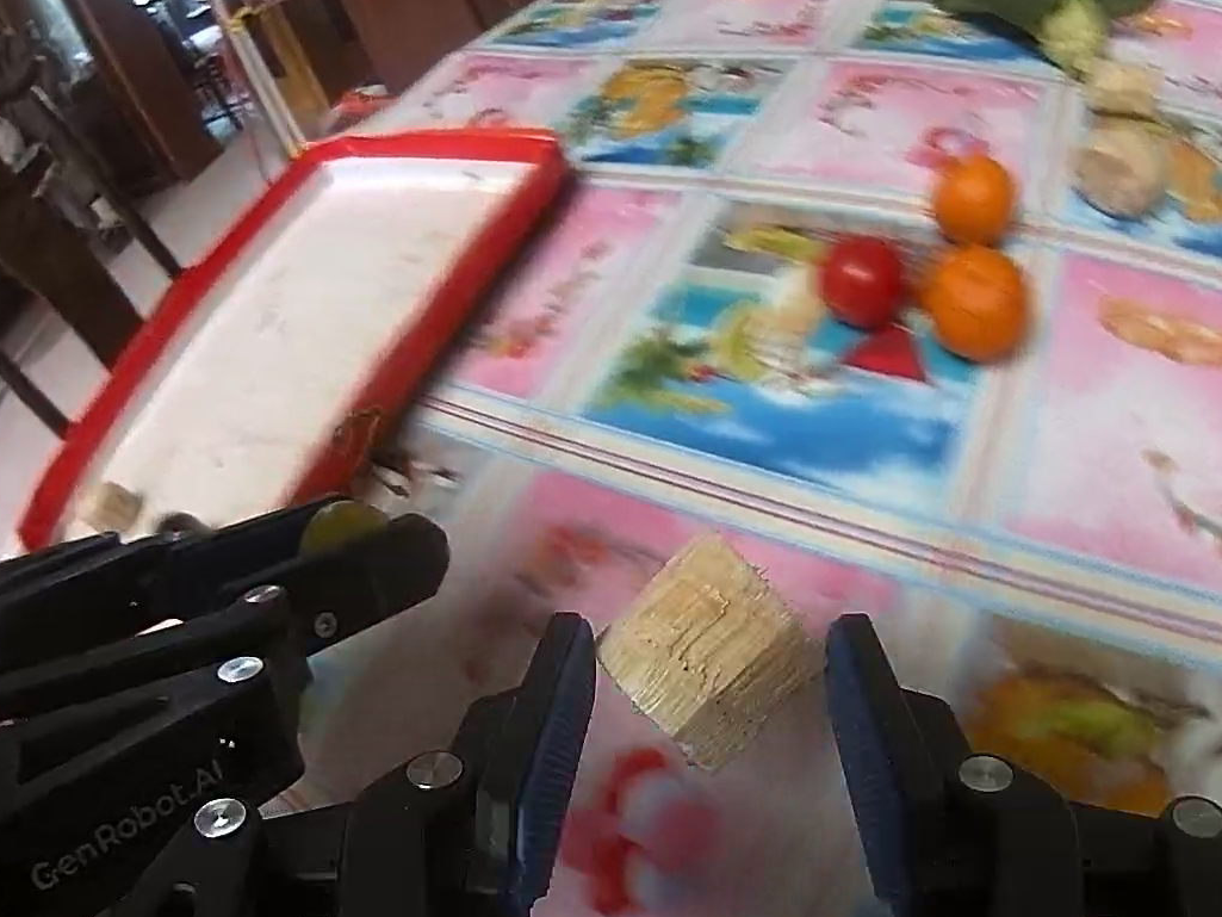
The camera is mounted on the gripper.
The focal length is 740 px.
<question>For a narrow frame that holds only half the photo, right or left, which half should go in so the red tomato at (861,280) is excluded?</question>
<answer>left</answer>
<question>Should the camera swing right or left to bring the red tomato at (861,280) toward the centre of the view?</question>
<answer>right</answer>
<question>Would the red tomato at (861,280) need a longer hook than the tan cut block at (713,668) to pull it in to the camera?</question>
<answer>yes</answer>
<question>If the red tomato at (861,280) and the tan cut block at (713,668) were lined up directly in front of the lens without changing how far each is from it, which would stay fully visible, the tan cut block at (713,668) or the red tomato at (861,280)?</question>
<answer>the tan cut block</answer>
